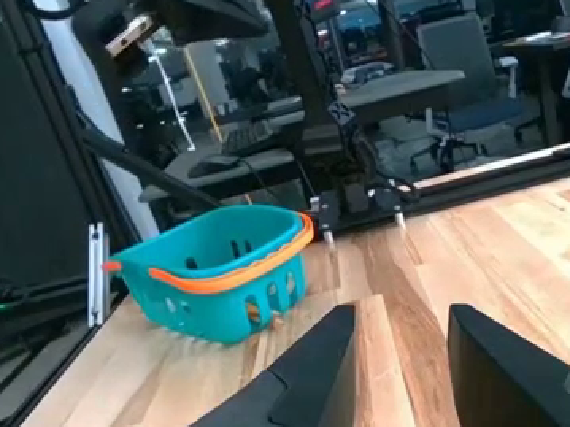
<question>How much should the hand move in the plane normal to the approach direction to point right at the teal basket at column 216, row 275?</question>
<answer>left by 13.8cm / down by 13.9cm</answer>
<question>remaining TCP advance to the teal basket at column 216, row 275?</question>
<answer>about 32.5cm</answer>
